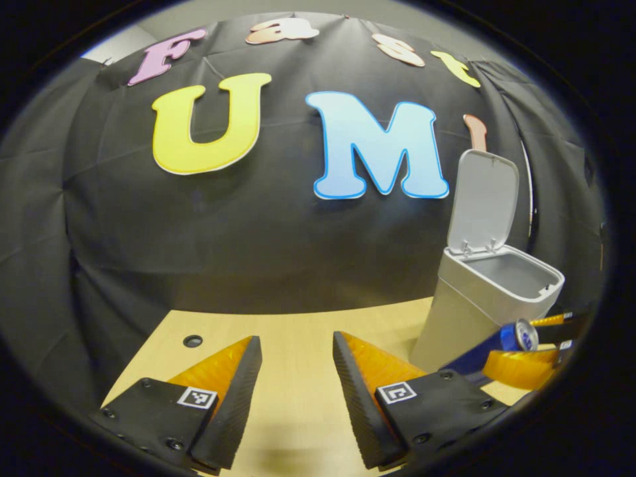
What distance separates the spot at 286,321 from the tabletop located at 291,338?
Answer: Approximately 7.3 centimetres.
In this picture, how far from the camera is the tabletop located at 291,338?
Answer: 47.9 centimetres from the camera.
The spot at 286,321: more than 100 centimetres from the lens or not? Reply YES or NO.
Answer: NO
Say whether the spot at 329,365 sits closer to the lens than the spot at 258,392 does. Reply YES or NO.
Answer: NO
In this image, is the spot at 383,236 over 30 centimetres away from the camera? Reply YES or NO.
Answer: YES
